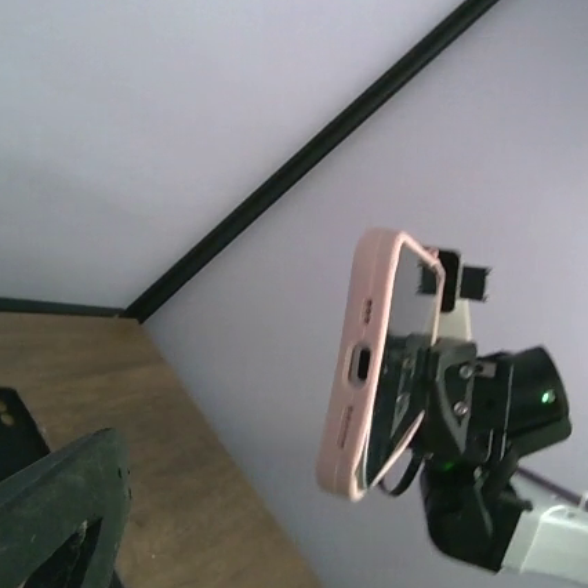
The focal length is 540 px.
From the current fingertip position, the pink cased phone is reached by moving 1cm right, 1cm up and 6cm forward.
